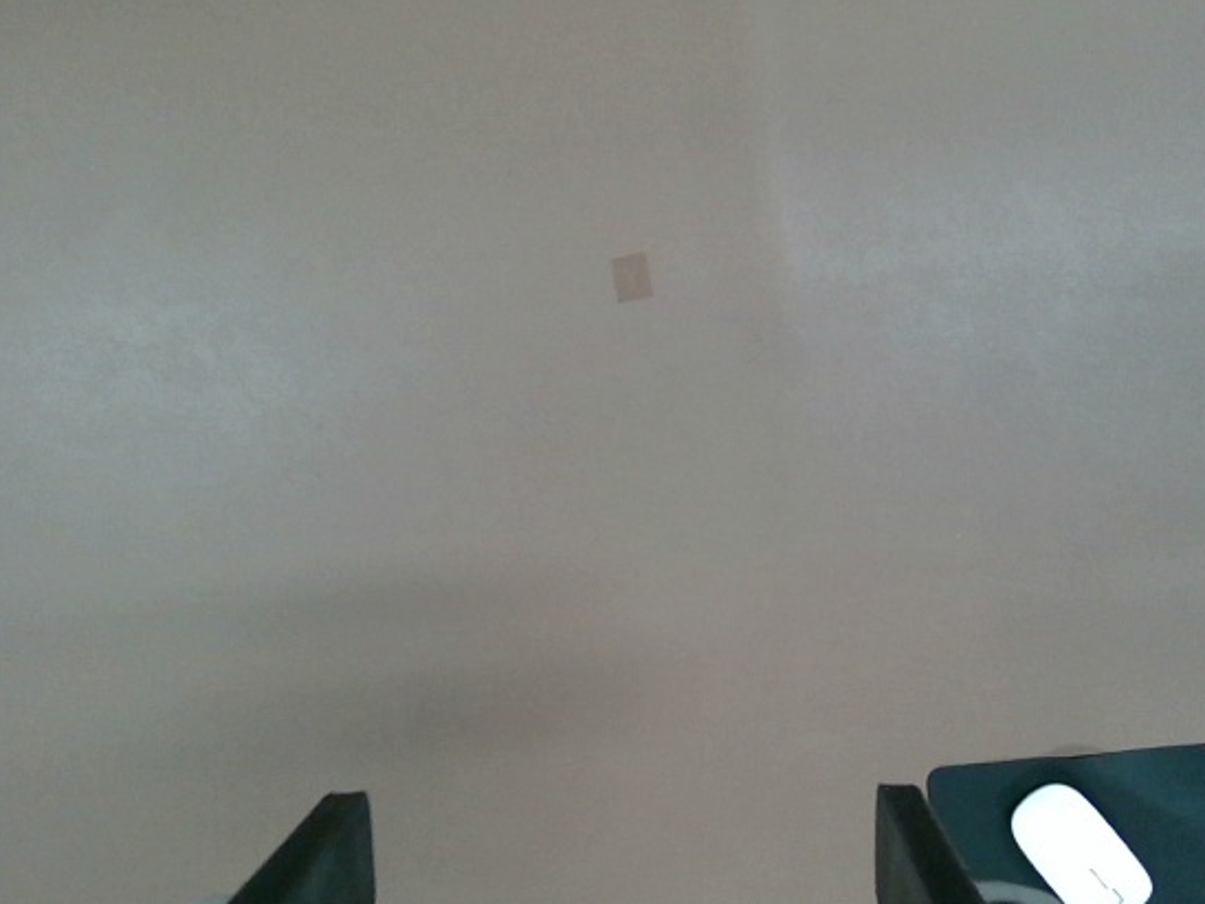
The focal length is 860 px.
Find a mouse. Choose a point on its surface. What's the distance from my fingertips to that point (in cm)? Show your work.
Where the fingertips would meet: at (628, 804), depth ~ 16.4 cm
Mouse: at (1067, 841), depth ~ 57.9 cm
Forward = object depth - fingertip depth = 57.9 - 16.4 = 41.5 cm
Right of the fingertips ~ 27.4 cm
Down from the fingertips ~ 18.3 cm
Total distance = sqrt(forward**2 + right**2 + down**2) = sqrt(41.5**2 + 27.4**2 + 18.3**2) = 53.0 cm
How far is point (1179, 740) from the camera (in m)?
0.59
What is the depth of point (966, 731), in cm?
58.9
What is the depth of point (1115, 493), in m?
0.57
